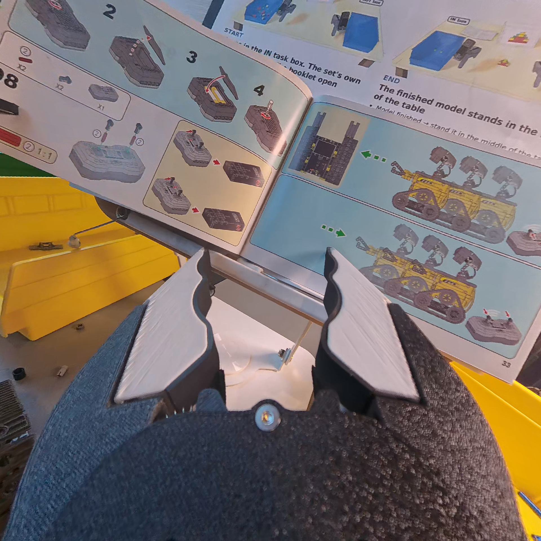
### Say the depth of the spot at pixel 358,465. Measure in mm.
45 millimetres

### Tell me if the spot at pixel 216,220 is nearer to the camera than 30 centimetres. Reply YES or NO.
YES

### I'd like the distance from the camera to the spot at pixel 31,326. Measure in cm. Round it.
22 centimetres

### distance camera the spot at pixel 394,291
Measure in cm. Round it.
14 centimetres

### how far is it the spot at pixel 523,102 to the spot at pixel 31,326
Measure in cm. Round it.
43 centimetres

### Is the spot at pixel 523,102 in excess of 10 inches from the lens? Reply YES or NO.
NO

